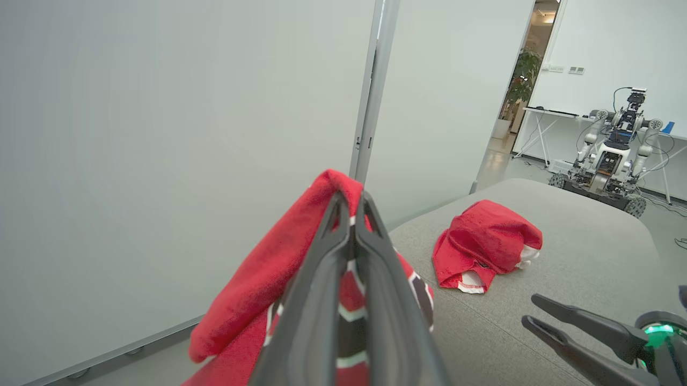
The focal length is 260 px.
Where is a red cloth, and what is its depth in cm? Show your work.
Position in the image: (483, 242)
Endpoints: (438, 278), (520, 216)
Apparent size = √((520 − 438)² + (278 − 216)²) = 103 px
Real size ≈ 18.2 cm
Distance = focal length × real size ÷ apparent size = 260 × 18.2 ÷ 103 = 45.9 cm
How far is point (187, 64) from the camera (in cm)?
41.9
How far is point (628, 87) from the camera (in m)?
2.646
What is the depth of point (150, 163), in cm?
43.7
